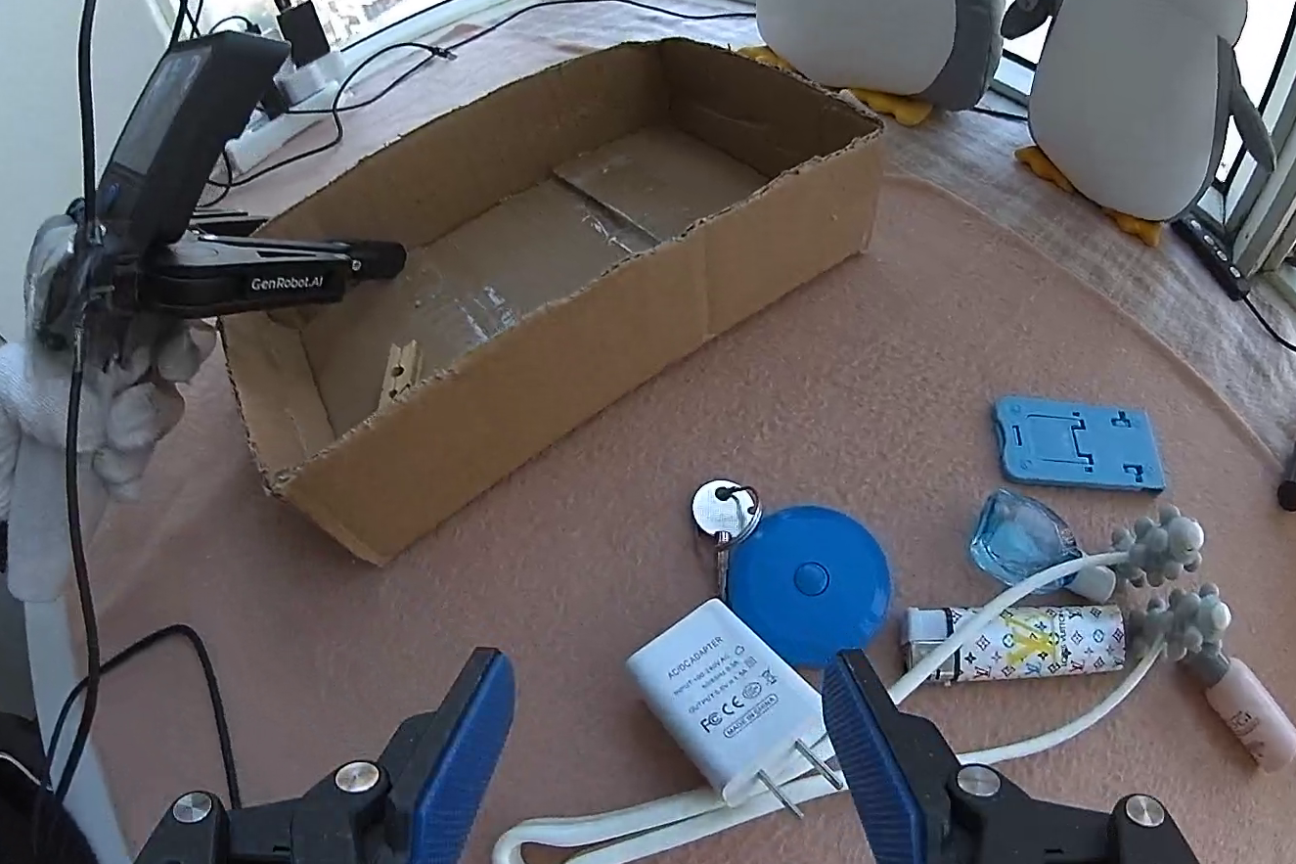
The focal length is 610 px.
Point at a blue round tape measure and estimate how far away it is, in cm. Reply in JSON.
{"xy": [806, 582], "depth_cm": 17.6}
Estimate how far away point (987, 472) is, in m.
0.200
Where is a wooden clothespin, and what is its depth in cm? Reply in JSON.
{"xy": [400, 372], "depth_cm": 22.8}
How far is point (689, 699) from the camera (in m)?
0.149
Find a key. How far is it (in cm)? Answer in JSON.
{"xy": [723, 509], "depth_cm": 20.1}
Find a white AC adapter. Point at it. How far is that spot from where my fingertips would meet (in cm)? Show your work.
Where the fingertips would meet: at (671, 671), depth ~ 12.9 cm
White AC adapter: at (723, 704), depth ~ 14.7 cm
Ahead = object depth - fingertip depth = 14.7 - 12.9 = 1.8 cm
Right of the fingertips ~ 1.3 cm
Down from the fingertips ~ 1.4 cm
Total distance = sqrt(ahead**2 + right**2 + down**2) = sqrt(1.8**2 + 1.3**2 + 1.4**2) = 2.6 cm
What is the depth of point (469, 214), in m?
0.287
